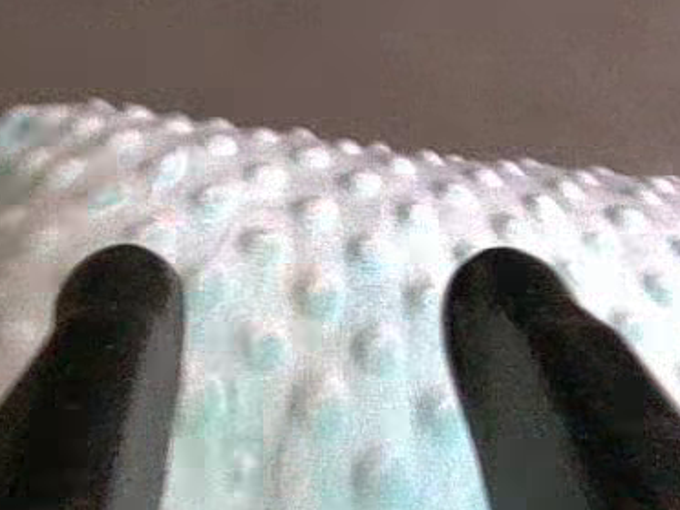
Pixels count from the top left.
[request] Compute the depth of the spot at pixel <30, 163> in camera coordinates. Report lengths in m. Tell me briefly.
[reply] 0.208 m, roughly.
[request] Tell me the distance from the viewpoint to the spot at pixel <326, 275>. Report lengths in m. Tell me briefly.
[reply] Approximately 0.172 m.
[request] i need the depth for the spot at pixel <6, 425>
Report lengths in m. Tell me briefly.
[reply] I'd estimate 0.065 m.
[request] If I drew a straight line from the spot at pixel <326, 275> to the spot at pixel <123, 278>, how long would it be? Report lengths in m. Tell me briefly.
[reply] roughly 0.084 m
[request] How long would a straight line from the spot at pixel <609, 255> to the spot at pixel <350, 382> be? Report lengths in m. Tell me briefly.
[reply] Estimated: 0.097 m.
